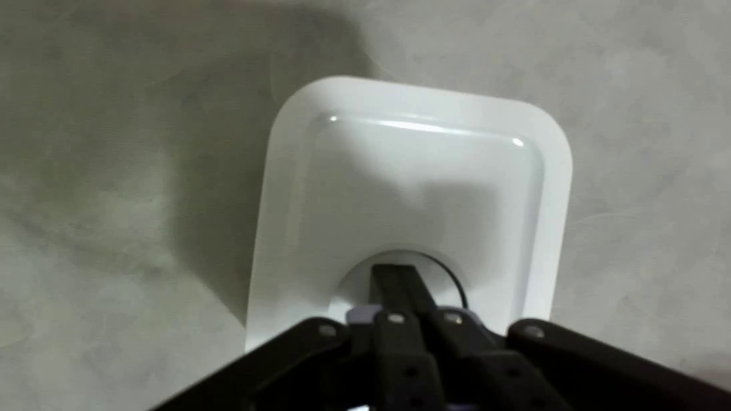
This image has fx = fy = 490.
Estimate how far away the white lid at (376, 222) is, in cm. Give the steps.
True span ~ 10.4 cm
Edges: (259, 209), (561, 244)
Apparent span = sqrt((561 - 259)**2 + (244 - 209)**2) = 304 px
Distance = focal length * true span / apparent span = 490 * 10.4 / 304 = 16.8 cm
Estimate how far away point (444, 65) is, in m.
0.32
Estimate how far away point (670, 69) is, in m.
0.33
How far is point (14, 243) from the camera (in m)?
0.32
